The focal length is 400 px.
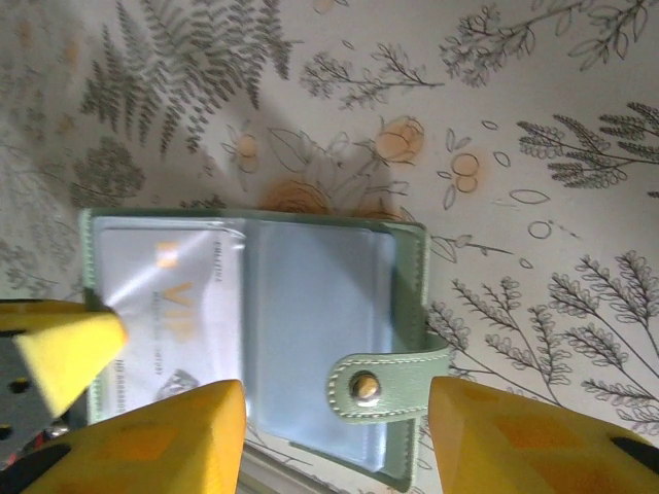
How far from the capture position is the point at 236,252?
178 mm

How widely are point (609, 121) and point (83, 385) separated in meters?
0.204

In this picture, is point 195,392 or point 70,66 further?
point 70,66

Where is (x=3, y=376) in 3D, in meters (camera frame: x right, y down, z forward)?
(-0.113, 0.045, 0.137)

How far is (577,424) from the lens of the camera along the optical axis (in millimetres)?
68

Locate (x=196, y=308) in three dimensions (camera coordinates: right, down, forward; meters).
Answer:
(-0.061, 0.028, 0.180)

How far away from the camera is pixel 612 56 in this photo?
0.115 m

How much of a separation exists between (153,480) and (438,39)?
147mm

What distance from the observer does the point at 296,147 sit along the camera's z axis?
17.1cm

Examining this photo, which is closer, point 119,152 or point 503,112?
point 503,112

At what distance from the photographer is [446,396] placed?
80 millimetres

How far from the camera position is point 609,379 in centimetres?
12.2

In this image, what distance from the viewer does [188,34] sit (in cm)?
19.5

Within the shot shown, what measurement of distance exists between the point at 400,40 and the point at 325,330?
0.113m

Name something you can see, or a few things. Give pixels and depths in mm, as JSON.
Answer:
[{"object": "card holder", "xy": [309, 309], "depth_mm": 162}, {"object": "pale credit card", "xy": [170, 314], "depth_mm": 178}]

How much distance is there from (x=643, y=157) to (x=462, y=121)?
0.174 ft

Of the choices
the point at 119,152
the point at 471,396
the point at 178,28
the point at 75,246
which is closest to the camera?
the point at 471,396

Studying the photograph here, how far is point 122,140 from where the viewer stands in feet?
0.747
